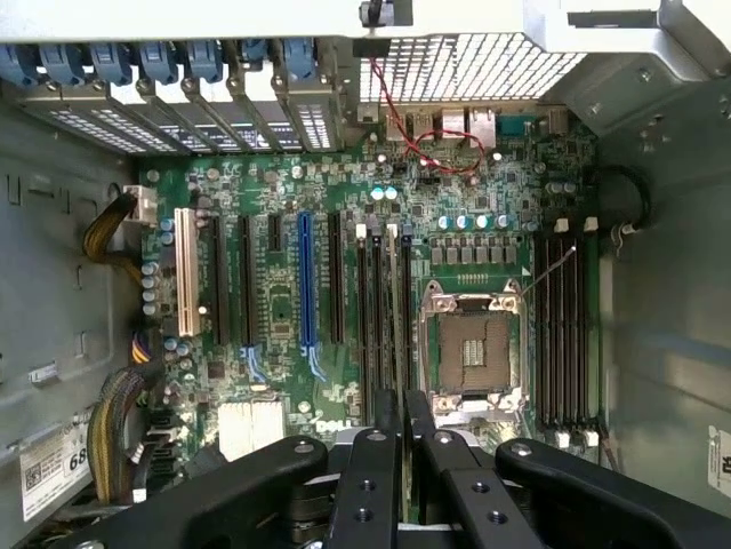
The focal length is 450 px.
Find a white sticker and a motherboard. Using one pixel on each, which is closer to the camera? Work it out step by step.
White sticker: at (54, 463), depth: about 23.5 cm
Motherboard: at (313, 280), depth: about 31.6 cm
Compare the depths: 23.5 < 31.6
Closer: white sticker
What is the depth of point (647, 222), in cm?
27.2
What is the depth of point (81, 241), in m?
0.261
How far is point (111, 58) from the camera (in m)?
0.188
